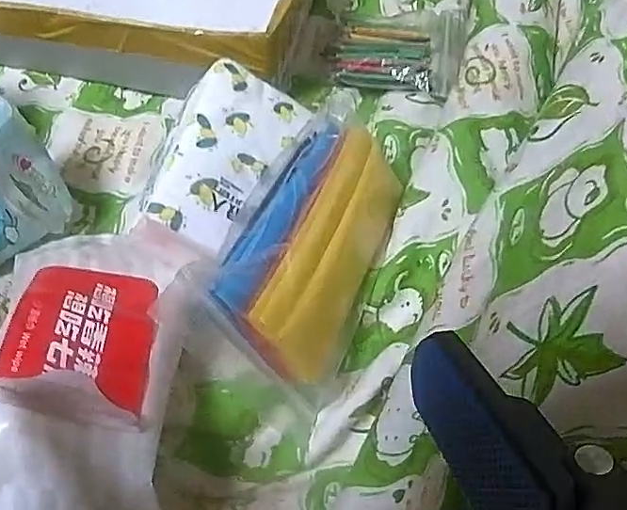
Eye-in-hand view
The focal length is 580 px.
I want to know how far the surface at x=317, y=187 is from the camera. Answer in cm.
Somewhere near 18.4 cm.
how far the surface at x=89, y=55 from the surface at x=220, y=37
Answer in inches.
I'd say 2.6 in.
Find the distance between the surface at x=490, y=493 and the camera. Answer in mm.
Estimated at 85 mm.
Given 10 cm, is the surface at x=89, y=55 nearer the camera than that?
No.
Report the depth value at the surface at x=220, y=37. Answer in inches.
The depth is 8.3 in.
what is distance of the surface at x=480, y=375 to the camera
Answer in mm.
It's about 100 mm away.
